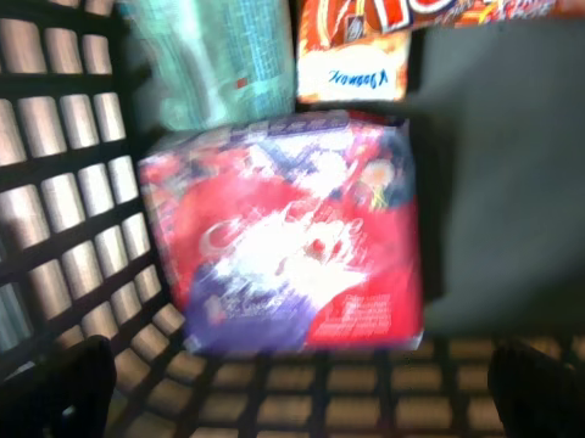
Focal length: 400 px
**Question:** Depth estimate for the wrapper at (x=351, y=49), please.
[A] 0.19 m
[B] 0.12 m
**Answer:** [A]

**Question:** Which has the larger depth value, point (x=375, y=369) or point (x=245, y=147)?
[A] point (x=245, y=147)
[B] point (x=375, y=369)
**Answer:** [B]

**Question:** Of point (x=4, y=303) and point (x=224, y=287), is the latter farther from the camera?
[A] No
[B] Yes
**Answer:** [B]

**Question:** Estimate the distance between the camera and the packet at (x=211, y=49).
[A] 0.32 m
[B] 0.18 m
**Answer:** [B]

